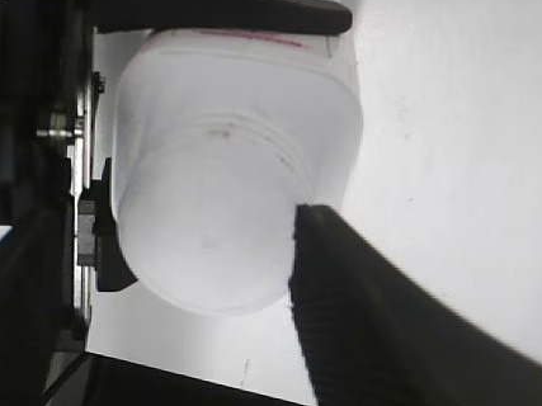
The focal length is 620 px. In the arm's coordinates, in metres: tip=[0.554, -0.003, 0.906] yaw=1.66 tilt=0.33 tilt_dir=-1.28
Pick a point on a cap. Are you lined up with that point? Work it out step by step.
Cap: pixel (213, 236)
Going straight down, the gripper lands at: (181, 246)
Gap right in the picture ~ 0.006 m
Gap up in the picture ~ 0.003 m
Picture right, in the arm's axes = (cos(yaw), sin(yaw)) = (cos(1.66), sin(1.66)) = (-0.089, 0.996)
Picture up, in the arm's axes = (-sin(yaw), cos(yaw)) = (-0.996, -0.089)
Move = gap right * picture right + gap up * picture up = 0.006 * (-0.089, 0.996) + 0.003 * (-0.996, -0.089) = (-0.004, 0.006) m
New position = tip + move = (0.554, -0.003) + (-0.004, 0.006) = (0.550, 0.003) m
Length of the move = sqrt((-0.004)**2 + 0.006**2) = 0.007 m
Lined up (within 0.02 m)? 0.007 < 0.02, so yes
